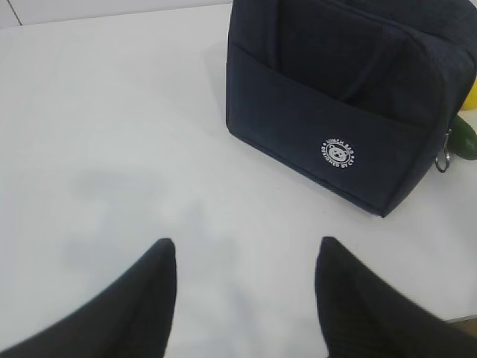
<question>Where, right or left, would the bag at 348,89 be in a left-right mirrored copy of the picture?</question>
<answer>left</answer>
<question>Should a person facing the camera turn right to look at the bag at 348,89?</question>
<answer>no</answer>
